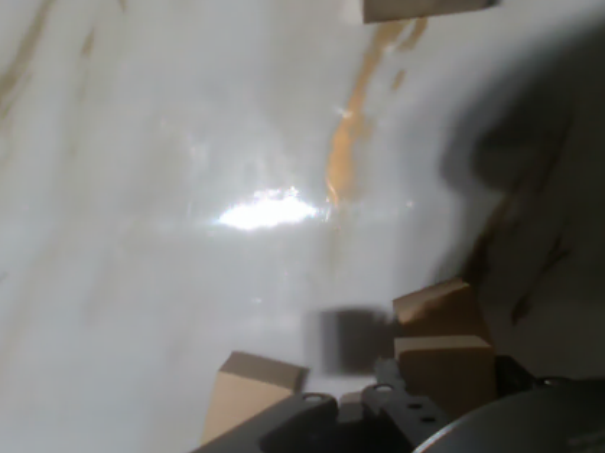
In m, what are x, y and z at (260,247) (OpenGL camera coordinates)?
(-0.018, -0.009, -0.277)

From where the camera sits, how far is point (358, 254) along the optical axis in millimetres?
274

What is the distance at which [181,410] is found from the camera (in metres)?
0.282

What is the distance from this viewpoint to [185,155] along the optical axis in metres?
0.277

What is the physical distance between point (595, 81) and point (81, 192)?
0.218 meters

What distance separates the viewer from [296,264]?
0.276 meters

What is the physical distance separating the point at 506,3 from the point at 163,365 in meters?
0.208

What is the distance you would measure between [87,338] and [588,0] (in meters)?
0.251

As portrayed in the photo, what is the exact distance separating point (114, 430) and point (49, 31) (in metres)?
0.171

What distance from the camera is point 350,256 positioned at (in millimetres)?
274

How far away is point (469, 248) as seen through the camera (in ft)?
0.885

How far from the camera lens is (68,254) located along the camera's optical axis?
0.283 m

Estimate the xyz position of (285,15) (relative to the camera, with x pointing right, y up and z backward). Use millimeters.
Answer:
(-7, 87, -271)

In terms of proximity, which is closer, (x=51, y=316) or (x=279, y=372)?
(x=279, y=372)

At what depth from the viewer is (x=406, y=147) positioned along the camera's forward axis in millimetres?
270

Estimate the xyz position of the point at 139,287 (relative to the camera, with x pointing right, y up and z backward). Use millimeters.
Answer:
(-69, -26, -281)

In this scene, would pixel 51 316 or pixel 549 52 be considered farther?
pixel 51 316

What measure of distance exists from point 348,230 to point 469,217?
51 mm

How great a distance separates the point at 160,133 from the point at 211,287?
0.068 metres

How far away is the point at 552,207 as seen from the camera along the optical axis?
26.6 centimetres
